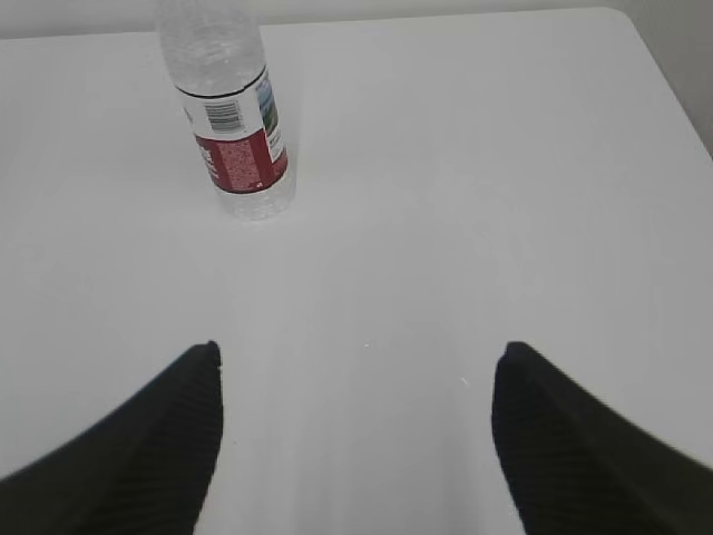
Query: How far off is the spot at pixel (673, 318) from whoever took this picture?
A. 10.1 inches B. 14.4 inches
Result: B.
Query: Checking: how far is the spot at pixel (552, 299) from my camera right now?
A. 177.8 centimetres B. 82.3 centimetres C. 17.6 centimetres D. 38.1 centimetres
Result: D.
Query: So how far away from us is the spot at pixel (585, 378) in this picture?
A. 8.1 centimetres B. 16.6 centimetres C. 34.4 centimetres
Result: C.
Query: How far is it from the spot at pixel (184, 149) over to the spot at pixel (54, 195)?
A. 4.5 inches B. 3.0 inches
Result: A.
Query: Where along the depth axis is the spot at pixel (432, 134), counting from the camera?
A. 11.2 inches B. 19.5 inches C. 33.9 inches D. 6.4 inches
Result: B.
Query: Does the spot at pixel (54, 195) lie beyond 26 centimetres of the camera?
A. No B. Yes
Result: B.
